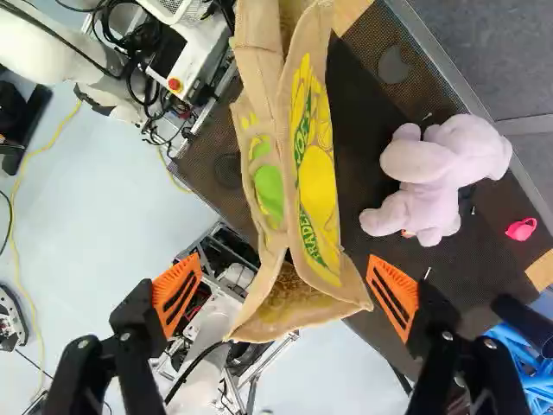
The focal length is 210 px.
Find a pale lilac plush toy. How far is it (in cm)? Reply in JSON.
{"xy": [461, 151], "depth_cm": 33.9}
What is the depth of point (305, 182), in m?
0.38
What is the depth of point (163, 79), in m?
0.59
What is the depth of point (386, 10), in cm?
43.3
